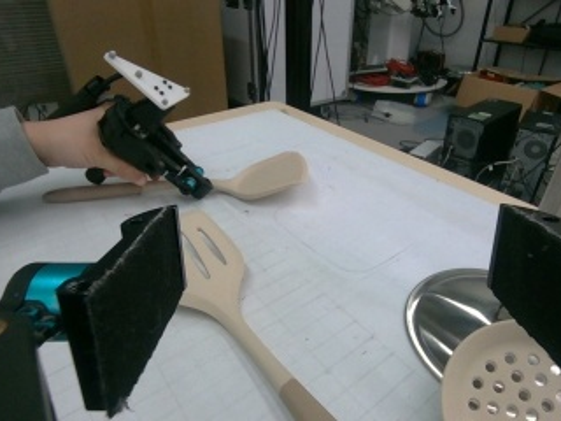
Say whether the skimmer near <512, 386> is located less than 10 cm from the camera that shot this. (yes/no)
no

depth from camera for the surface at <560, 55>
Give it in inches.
about 99.8 in

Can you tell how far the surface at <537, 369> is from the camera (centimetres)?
about 21.7 cm

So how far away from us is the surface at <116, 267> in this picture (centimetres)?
about 6.9 cm

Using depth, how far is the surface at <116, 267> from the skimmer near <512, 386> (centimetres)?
about 24.0 cm

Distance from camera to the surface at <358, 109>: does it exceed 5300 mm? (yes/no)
no

